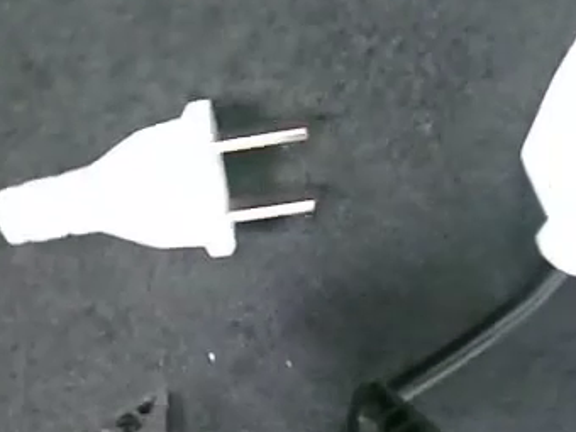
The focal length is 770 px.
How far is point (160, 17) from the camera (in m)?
0.121
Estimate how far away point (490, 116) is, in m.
0.126
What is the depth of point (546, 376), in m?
0.153
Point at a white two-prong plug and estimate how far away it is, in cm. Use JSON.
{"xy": [155, 192], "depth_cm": 12.8}
